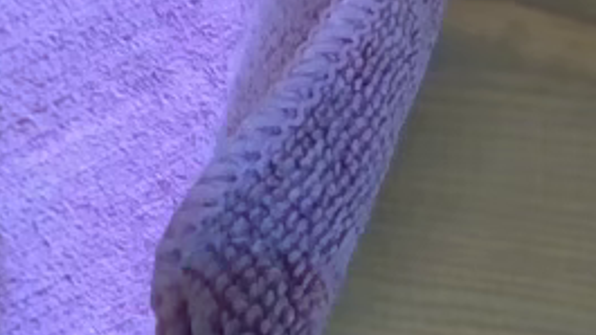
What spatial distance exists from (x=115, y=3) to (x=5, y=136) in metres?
0.053

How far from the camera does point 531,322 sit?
259mm

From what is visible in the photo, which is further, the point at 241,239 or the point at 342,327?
the point at 342,327

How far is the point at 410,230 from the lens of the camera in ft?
0.820

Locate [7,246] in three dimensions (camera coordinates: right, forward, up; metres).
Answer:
(-0.089, 0.220, -0.024)

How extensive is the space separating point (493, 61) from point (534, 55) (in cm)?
1.3

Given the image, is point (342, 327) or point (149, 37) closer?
point (149, 37)

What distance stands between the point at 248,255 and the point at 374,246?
171 millimetres

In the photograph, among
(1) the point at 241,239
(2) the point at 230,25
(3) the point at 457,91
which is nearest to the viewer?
(1) the point at 241,239

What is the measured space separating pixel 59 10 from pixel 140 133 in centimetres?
4.5

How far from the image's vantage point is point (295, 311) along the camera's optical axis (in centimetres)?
8.1

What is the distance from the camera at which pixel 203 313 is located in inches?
3.09

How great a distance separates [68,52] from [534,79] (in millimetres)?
150

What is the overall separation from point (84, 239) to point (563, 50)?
0.165 m

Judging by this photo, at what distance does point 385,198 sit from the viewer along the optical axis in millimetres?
247

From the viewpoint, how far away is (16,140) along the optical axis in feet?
0.709

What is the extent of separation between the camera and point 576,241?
0.257 metres

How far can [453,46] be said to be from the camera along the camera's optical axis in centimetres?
24.2

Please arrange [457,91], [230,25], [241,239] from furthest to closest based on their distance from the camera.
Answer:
[457,91] > [230,25] > [241,239]

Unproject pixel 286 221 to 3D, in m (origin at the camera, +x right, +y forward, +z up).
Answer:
(-0.002, 0.087, -0.006)

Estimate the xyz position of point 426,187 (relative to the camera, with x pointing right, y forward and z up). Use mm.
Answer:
(41, 248, -6)

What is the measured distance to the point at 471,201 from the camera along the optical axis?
251 mm

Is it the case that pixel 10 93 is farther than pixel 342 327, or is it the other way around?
pixel 342 327
